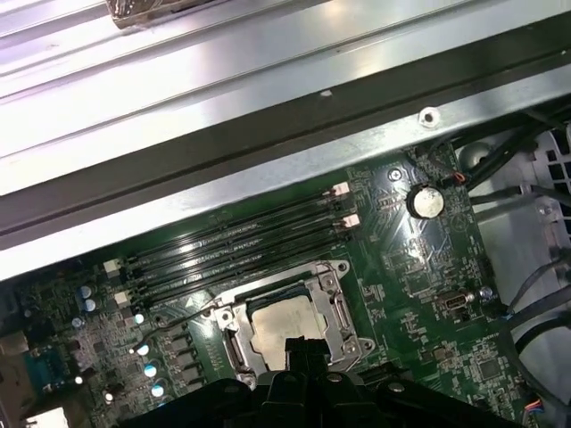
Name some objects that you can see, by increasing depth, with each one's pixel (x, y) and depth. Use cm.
- black cable: [558, 298]; 18.5 cm
- black cable: [431, 154]; 22.1 cm
- black cable: [534, 114]; 22.4 cm
- silver capacitor: [85, 292]; 22.7 cm
- silver capacitor: [89, 305]; 22.7 cm
- silver CPU processor: [255, 319]; 23.0 cm
- silver coin cell battery: [424, 201]; 23.3 cm
- black memory slot: [313, 199]; 23.4 cm
- black memory slot: [189, 249]; 23.4 cm
- black memory slot: [184, 267]; 23.5 cm
- black cable: [177, 322]; 23.5 cm
- black memory slot: [255, 270]; 23.6 cm
- black cable: [511, 354]; 23.6 cm
- black cable: [565, 199]; 23.7 cm
- green motherboard: [424, 292]; 24.1 cm
- black cable: [506, 151]; 24.7 cm
- black cable: [564, 319]; 25.1 cm
- black cable: [508, 193]; 25.7 cm

